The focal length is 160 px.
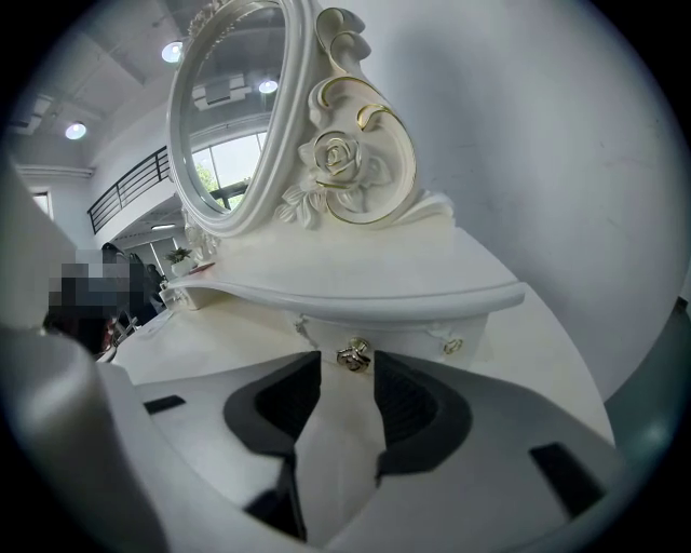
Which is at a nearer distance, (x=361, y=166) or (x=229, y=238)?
(x=361, y=166)

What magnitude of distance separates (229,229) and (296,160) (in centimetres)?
21.0

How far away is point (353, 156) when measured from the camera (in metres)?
0.15

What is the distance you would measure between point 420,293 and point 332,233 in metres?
0.16

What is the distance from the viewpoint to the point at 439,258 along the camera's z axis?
10.1 cm

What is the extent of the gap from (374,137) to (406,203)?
0.268 feet

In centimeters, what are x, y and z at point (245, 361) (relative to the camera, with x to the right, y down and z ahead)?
(-12.6, 11.0, 17.2)

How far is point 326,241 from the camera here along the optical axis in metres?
0.22

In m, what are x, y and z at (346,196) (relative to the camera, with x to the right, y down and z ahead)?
(0.000, -0.093, 0.182)

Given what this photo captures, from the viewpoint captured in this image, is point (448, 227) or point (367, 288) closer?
point (367, 288)

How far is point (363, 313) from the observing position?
83 mm

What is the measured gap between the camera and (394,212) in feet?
0.56

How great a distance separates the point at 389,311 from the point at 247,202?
27.7 cm

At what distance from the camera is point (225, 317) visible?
281mm

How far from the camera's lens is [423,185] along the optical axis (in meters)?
0.15

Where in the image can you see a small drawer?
(416, 337)

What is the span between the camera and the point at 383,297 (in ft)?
0.27

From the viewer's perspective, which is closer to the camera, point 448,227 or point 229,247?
point 448,227
